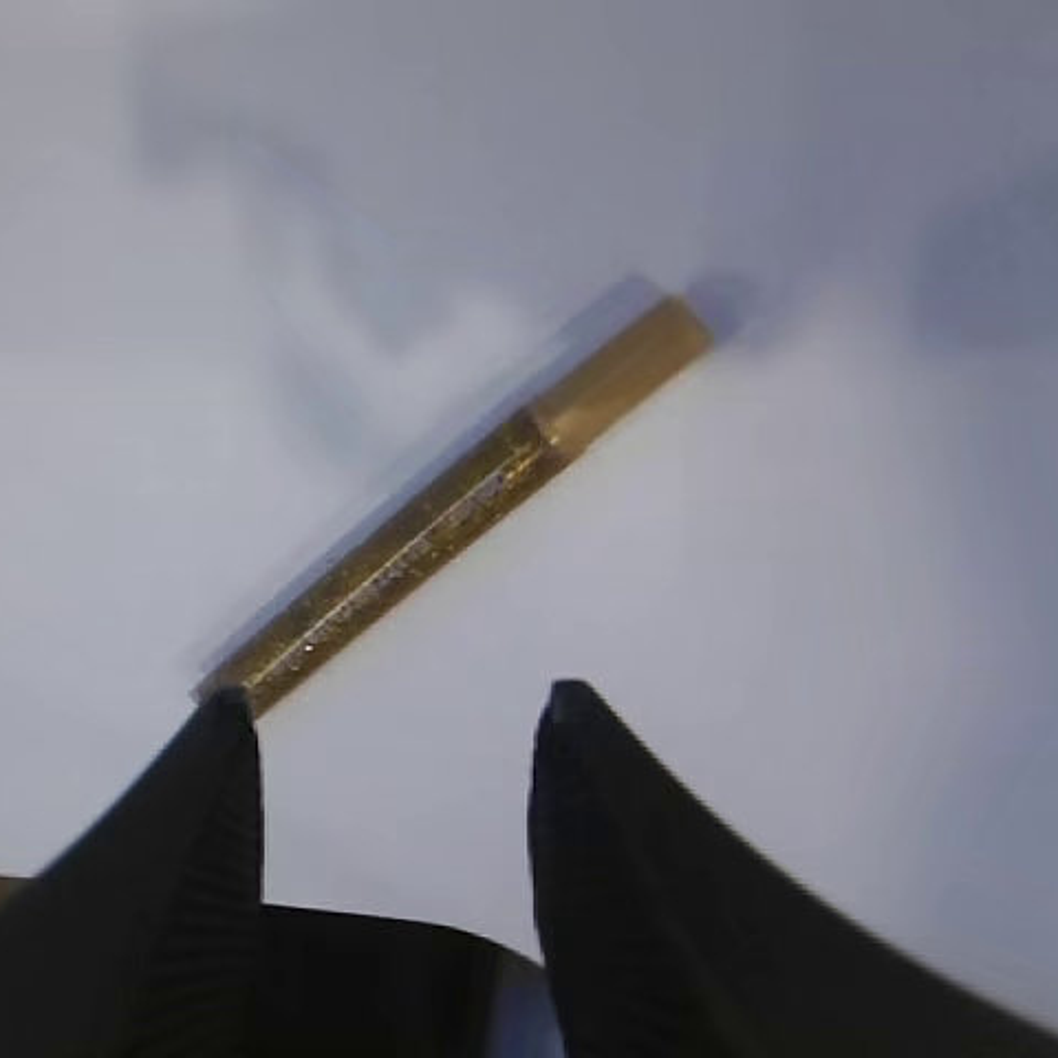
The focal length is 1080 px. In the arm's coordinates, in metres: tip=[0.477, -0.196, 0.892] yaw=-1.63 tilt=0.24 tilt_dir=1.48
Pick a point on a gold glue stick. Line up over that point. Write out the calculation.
Gold glue stick: pixel (452, 510)
Spot straight below the gripper: (500, 423)
Error right in the picture ~ -0.008 m
Error up in the picture ~ -0.017 m
Picture right, in the arm's axes = (cos(yaw), sin(yaw)) = (cos(-1.63), sin(-1.63)) = (-0.059, -0.998)
Picture up, in the arm's axes = (-sin(yaw), cos(yaw)) = (0.998, -0.059)
Move = error right * picture right + error up * picture up = -0.008 * (-0.059, -0.998) + (-0.017) * (0.998, -0.059) = (-0.016, 0.009) m
Target = tip + move = (0.477, -0.196) + (-0.016, 0.009) = (0.461, -0.187) m
Length of the move = sqrt((-0.016)**2 + 0.009**2) = 0.018 m
Lined up already (within 0.02 m)? 0.018 < 0.02, so yes
